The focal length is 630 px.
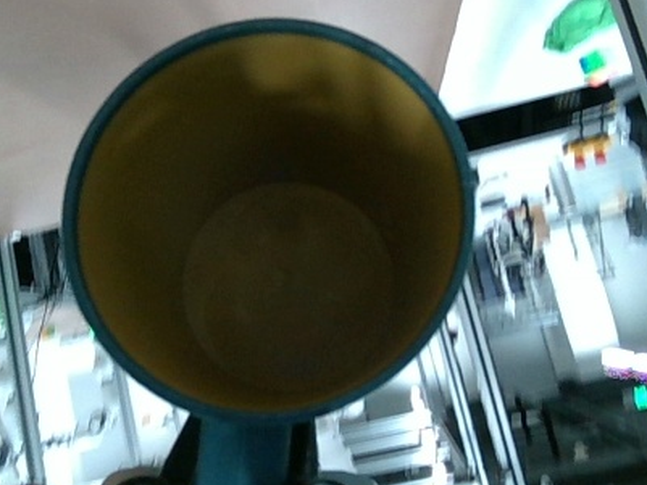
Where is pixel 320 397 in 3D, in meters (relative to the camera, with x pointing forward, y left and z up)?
(0.123, 0.001, -0.030)

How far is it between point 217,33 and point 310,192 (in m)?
0.077

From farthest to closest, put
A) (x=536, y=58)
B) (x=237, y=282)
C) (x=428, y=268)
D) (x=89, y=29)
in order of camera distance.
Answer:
1. (x=536, y=58)
2. (x=89, y=29)
3. (x=237, y=282)
4. (x=428, y=268)

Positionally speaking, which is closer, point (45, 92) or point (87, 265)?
point (87, 265)

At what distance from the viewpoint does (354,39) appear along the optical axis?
0.367 ft

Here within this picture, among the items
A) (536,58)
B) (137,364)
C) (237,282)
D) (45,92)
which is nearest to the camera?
(137,364)

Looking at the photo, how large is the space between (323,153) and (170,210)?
0.041 metres

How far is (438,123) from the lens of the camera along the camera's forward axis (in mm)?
115

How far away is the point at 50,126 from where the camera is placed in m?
1.055

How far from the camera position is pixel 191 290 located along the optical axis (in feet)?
0.594

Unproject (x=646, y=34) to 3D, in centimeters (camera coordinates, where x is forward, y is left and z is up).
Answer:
(38.3, -19.4, 12.6)

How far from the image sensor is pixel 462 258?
0.118 meters

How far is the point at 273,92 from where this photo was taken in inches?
5.24

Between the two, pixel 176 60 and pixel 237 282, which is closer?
pixel 176 60

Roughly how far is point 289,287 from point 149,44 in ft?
2.585

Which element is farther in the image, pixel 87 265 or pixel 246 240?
pixel 246 240

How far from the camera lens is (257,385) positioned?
0.169 m

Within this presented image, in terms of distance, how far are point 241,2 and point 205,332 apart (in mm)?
737

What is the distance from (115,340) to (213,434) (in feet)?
0.093

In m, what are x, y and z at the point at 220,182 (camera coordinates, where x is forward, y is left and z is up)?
(0.170, 0.028, 0.016)

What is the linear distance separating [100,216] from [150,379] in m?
0.034

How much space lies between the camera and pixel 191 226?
6.85 inches

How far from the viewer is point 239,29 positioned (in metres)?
0.112
